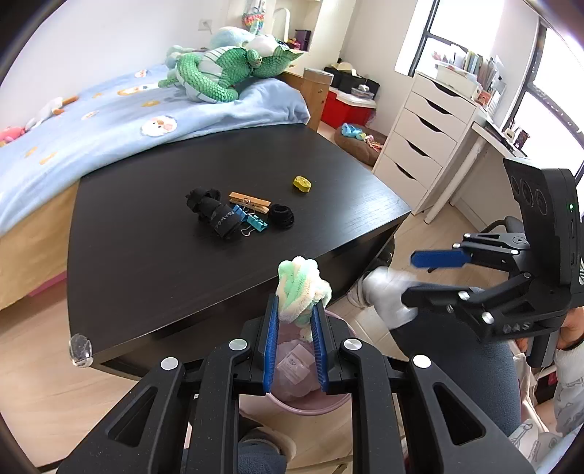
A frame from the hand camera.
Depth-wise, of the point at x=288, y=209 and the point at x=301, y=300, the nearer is the point at x=301, y=300.
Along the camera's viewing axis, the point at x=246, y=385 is 6.5 cm out.
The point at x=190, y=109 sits 41.7 cm from the camera.
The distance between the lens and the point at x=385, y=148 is 105.6 cm.
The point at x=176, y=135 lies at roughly 39.4 cm from the camera.
